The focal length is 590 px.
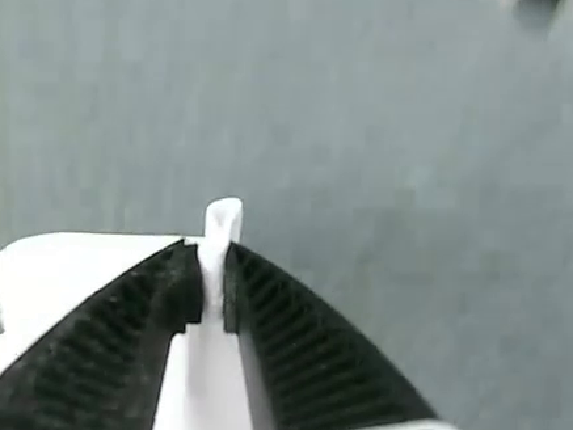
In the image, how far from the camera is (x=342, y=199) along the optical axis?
0.305 m

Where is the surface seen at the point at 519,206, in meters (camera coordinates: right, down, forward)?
(0.122, -0.005, 0.325)

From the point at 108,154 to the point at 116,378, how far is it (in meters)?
0.208

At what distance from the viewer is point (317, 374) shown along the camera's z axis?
3.73 inches

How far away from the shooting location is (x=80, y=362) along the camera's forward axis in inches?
3.69

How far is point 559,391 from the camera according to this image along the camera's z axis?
319 millimetres

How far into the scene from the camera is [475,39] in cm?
33.5

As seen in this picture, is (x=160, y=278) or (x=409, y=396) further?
(x=160, y=278)

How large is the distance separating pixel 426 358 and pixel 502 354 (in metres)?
0.041

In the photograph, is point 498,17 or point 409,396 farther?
point 498,17

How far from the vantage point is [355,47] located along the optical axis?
1.048 feet

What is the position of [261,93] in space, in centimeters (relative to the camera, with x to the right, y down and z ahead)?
(-1.3, -6.3, 30.5)

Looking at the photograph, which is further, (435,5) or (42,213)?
(435,5)

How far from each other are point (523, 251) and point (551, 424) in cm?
8.6

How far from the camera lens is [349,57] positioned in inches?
12.52

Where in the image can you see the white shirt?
[223,219]

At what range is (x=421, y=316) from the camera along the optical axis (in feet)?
1.007

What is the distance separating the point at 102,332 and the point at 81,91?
21.5 centimetres
